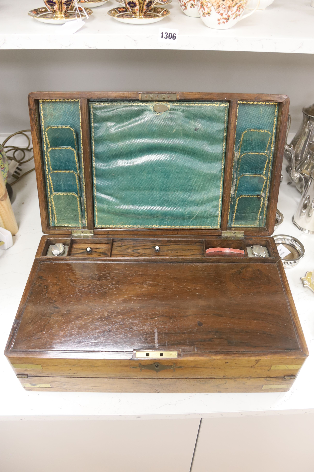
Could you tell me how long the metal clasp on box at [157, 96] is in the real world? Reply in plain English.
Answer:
In real life, the metal clasp on box at [157, 96] is about 66mm long.
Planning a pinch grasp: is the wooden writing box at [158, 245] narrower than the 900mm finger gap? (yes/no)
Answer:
yes
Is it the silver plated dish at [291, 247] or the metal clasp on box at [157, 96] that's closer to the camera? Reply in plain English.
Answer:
The nearer to the camera, of the silver plated dish at [291, 247] and the metal clasp on box at [157, 96], is the metal clasp on box.
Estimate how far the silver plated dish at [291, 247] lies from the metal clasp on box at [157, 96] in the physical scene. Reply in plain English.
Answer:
The actual distance between the metal clasp on box at [157, 96] and the silver plated dish at [291, 247] is close to 425mm.
